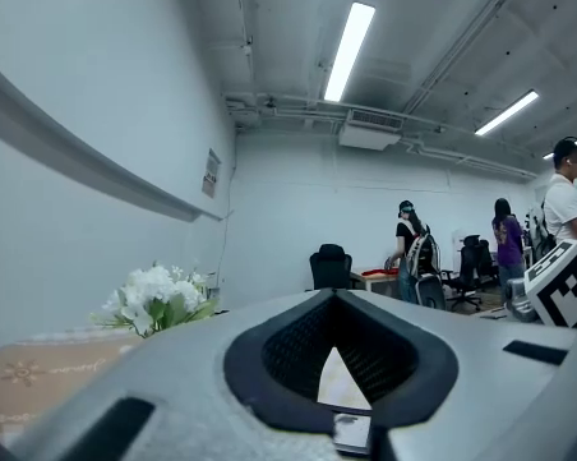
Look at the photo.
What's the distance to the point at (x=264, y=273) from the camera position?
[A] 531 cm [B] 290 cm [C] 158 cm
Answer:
[B]
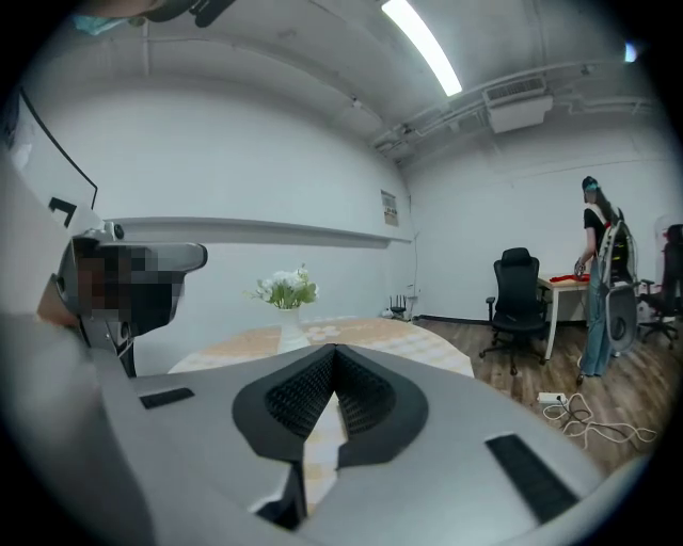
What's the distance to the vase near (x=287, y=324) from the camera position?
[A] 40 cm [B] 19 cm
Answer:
[A]
